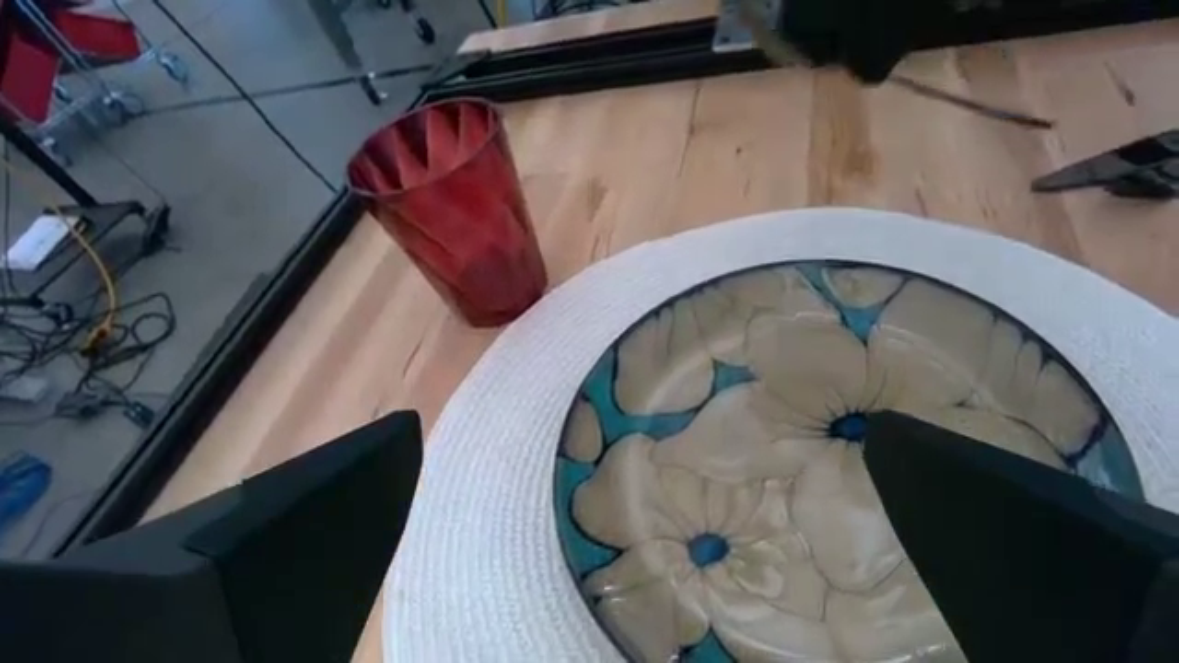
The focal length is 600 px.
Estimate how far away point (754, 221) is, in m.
0.377
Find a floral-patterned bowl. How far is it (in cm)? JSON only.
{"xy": [734, 555], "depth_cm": 24.5}
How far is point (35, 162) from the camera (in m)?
2.494
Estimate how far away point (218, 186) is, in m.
2.670
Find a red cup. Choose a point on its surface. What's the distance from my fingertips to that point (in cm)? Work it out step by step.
Where the fingertips would meet: at (649, 441), depth ≈ 11.0 cm
Red cup: at (435, 212), depth ≈ 31.5 cm
Forward = object depth - fingertip depth = 31.5 - 11.0 = 20.5 cm
Right of the fingertips ≈ -9.4 cm
Down from the fingertips ≈ -8.5 cm
Straight-line distance = sqrt(forward^2 + right^2 + down^2) = sqrt(20.5^2 + (-9.4)^2 + (-8.5)^2) = 24.1 cm
